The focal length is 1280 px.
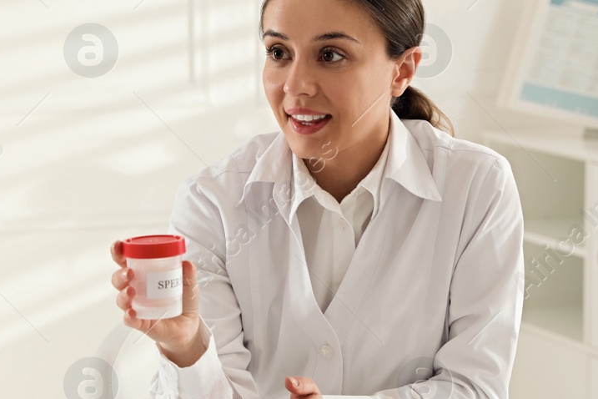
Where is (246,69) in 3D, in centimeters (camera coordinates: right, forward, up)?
(-16, 394, 40)

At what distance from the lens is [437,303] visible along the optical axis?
84.5 inches

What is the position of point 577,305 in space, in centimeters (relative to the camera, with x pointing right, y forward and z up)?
(91, 421, -34)

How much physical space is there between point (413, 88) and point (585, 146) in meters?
1.53

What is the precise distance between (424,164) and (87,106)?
5.76 feet

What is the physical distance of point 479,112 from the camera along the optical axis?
13.8 ft

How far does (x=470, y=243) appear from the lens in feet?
7.03

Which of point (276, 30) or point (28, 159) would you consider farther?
point (28, 159)

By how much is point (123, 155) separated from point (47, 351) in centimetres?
62

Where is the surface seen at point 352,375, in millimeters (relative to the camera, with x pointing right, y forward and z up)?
(89, 2148, -294)

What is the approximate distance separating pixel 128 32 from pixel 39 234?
0.65m

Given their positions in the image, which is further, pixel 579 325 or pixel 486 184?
pixel 579 325

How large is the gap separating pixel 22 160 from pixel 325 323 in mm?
1811

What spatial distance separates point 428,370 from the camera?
214 centimetres

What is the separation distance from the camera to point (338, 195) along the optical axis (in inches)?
90.4

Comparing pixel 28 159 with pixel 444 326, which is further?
pixel 28 159

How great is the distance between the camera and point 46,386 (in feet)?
12.4

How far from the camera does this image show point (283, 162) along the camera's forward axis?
2.23m

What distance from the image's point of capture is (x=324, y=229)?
2221mm

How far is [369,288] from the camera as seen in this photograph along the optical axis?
7.06 feet

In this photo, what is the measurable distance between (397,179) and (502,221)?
19cm
